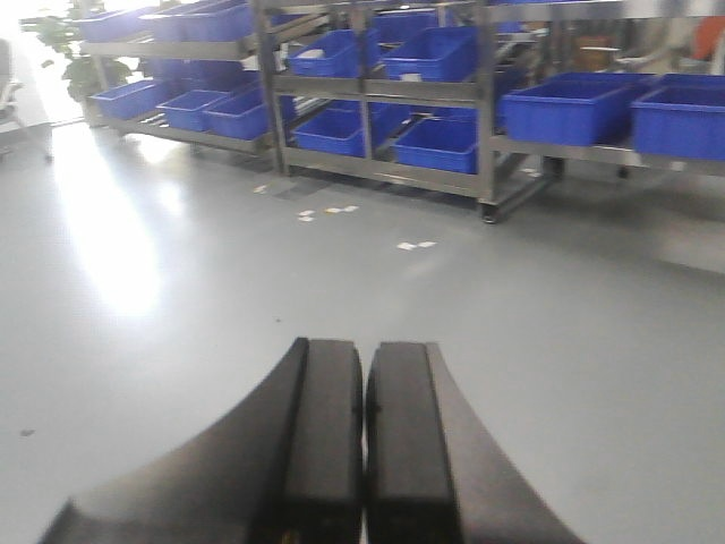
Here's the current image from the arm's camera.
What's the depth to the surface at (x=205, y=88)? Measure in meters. Approximately 4.04m.
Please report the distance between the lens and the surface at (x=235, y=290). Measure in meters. Approximately 2.11m.
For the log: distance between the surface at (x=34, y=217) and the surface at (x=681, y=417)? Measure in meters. Approximately 3.09m.
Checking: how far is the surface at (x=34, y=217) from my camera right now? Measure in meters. Approximately 3.05m.
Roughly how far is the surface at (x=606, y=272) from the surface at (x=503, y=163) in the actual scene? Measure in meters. Approximately 0.77m.
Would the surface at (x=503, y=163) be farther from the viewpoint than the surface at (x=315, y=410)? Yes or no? Yes.
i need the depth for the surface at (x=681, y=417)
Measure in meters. Approximately 1.37m.
